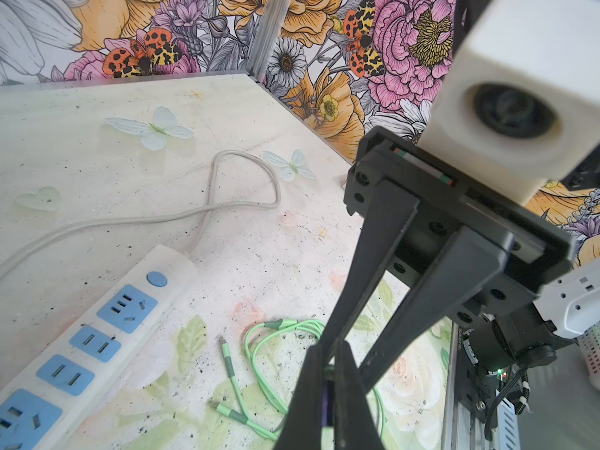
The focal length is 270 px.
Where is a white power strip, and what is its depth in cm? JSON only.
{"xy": [26, 422], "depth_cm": 18.3}
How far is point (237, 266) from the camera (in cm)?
36.6
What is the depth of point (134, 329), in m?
0.24
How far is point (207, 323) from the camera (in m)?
0.30
